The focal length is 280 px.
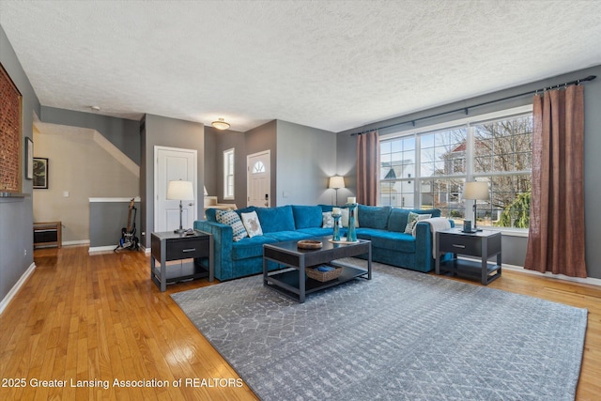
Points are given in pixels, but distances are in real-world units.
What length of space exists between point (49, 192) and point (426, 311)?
752cm

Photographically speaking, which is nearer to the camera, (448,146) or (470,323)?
(470,323)

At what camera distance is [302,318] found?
2.40 meters

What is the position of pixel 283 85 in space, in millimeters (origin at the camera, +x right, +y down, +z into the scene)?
(-247, -1631, 3939)

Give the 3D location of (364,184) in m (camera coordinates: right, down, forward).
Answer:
(1.37, -0.34, 5.91)

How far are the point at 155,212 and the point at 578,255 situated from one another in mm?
6551

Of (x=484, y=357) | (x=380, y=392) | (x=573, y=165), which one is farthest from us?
(x=573, y=165)

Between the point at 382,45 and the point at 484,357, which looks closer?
the point at 484,357

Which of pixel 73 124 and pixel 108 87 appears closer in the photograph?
pixel 108 87

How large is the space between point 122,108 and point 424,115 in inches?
216

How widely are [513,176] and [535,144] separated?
571 millimetres

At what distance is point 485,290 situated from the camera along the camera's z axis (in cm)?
315

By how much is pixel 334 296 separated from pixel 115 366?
76.6 inches

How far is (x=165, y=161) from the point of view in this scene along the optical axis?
5438 mm

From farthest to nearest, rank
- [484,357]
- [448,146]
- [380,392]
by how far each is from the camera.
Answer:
[448,146]
[484,357]
[380,392]

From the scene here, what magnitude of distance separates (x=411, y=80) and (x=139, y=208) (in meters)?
5.69

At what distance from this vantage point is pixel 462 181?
473 centimetres

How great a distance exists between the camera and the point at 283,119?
5711mm

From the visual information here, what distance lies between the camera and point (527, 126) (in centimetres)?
406

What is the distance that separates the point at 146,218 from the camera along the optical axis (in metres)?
5.26

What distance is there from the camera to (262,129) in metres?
6.15

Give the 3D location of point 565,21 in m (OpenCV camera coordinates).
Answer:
(2.39, -1.61, 2.49)

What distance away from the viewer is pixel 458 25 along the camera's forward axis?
2.54 metres
